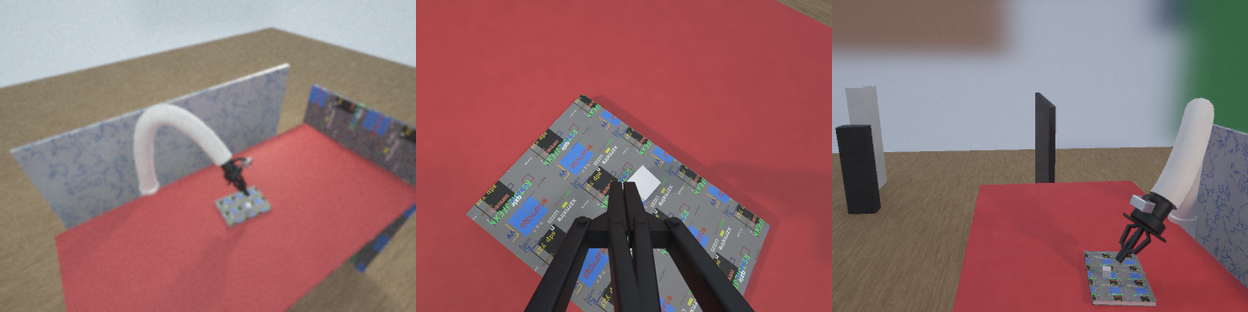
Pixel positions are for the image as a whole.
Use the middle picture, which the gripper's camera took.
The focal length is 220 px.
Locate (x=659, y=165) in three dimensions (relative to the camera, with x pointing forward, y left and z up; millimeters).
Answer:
(203, -31, -8)

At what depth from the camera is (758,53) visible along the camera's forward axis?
11.73 inches

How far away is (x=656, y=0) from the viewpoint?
0.972 feet

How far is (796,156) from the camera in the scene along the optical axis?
25.3 centimetres

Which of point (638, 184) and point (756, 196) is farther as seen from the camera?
point (756, 196)

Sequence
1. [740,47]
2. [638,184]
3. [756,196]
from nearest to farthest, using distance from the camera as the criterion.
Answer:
[638,184]
[756,196]
[740,47]

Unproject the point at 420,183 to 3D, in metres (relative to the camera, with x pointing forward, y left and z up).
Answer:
(0.168, 0.164, -0.022)

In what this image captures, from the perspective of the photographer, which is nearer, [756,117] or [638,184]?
[638,184]

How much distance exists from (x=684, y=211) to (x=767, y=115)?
0.159 metres

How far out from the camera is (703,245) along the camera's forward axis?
186 millimetres

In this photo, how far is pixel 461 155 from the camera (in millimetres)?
181

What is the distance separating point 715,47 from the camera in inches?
11.31

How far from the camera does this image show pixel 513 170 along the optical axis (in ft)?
0.571

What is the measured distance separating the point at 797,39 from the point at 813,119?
0.125 metres

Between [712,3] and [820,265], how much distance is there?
12.87 inches

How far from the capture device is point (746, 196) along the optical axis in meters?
0.225

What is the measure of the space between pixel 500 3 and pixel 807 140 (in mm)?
377
